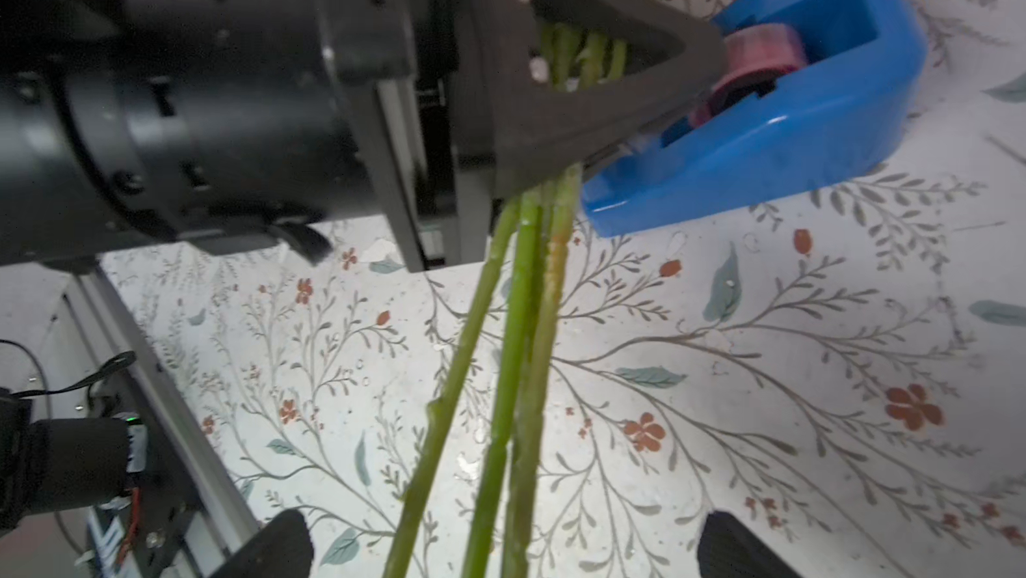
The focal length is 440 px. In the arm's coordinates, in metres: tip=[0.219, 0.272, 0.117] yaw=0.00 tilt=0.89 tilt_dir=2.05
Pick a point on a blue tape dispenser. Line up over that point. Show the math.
Blue tape dispenser: at (807, 133)
Spot straight below the gripper: (508, 539)
Gap right in the image ≈ 0.076 m
Gap up in the image ≈ 0.107 m
Image right, in the arm's axes = (cos(yaw), sin(yaw)) = (cos(0.00), sin(0.00)) = (1.000, 0.000)
Image up, in the arm's axes = (-sin(yaw), cos(yaw)) = (0.000, 1.000)
Move = gap right · image right + gap up · image up = 0.076 · (1.000, 0.000) + 0.107 · (0.000, 1.000) = (0.076, 0.107) m
Target = tip + move = (0.219, 0.272) + (0.076, 0.107) = (0.295, 0.379) m
Length of the move = √(0.076² + 0.107²) = 0.131 m
Lined up to begin with (within 0.02 m)? 0.131 ≥ 0.02, so no
